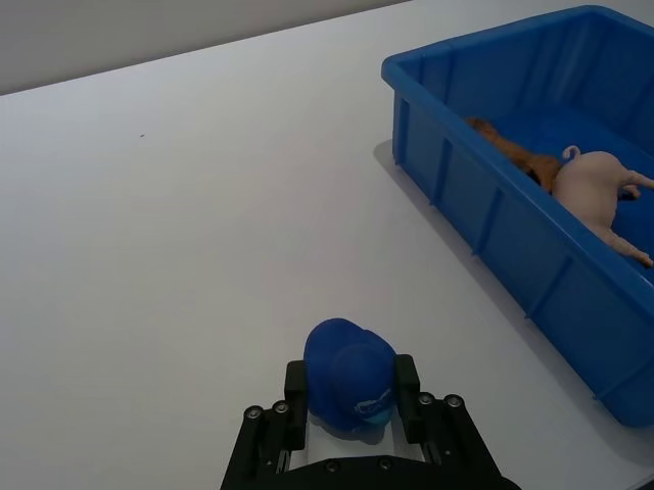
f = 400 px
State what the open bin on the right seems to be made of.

The bin seems to be made of plastic.

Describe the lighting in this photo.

Dim, soft indoor lighting

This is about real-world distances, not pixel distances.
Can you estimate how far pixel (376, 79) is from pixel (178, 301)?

Approximately 26.3 centimetres.

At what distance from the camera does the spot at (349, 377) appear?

I'd estimate 14.8 centimetres.

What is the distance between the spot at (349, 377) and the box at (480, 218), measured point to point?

I get 11.7 centimetres.

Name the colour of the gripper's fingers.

The gripper's fingers are black.

